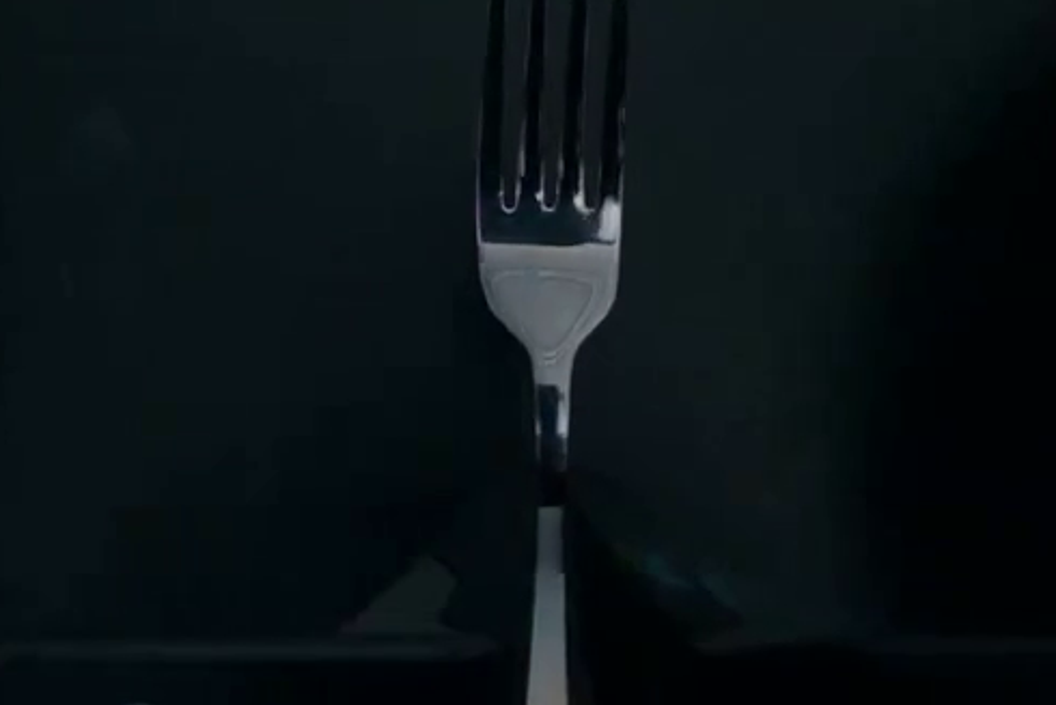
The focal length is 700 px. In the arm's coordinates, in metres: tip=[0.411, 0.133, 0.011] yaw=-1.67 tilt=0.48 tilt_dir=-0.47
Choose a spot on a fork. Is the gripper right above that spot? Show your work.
Fork: pixel (548, 311)
Where the gripper would land: (537, 498)
Gap right in the picture ~ -0.003 m
Gap up in the picture ~ 0.029 m
Picture right, in the arm's axes = (cos(yaw), sin(yaw)) = (cos(-1.67), sin(-1.67)) = (-0.099, -0.995)
Picture up, in the arm's axes = (-sin(yaw), cos(yaw)) = (0.995, -0.099)
Move = gap right * picture right + gap up * picture up = -0.003 * (-0.099, -0.995) + 0.029 * (0.995, -0.099) = (0.029, 0.000) m
New position = tip + move = (0.411, 0.133) + (0.029, 0.000) = (0.440, 0.133) m
Length of the move = sqrt(0.029**2 + 0.000**2) = 0.029 m
Lined up (within 0.02 m)? 0.029 >= 0.02, so no
